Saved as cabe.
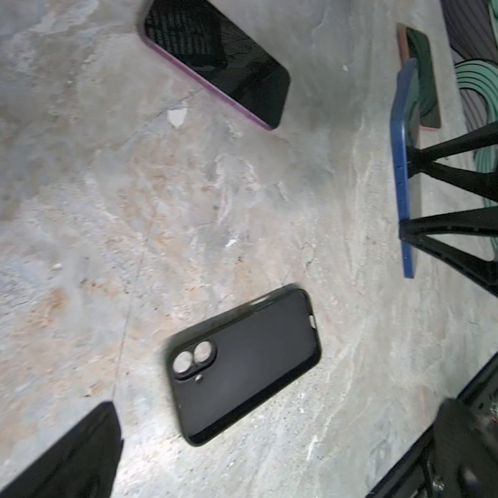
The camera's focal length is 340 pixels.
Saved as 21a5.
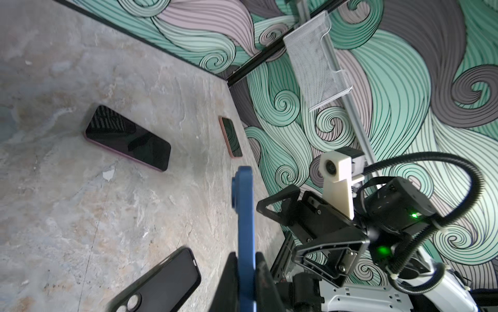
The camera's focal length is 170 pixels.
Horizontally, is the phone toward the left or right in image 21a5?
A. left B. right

A. left

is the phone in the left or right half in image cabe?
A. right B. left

A. right

